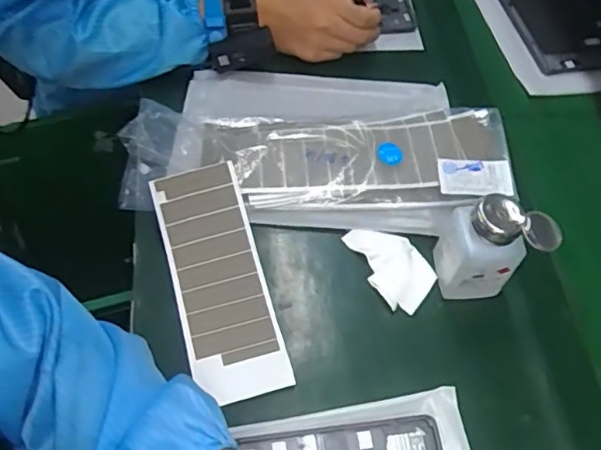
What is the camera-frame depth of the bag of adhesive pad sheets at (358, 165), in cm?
59.3
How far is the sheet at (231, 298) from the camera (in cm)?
52.1
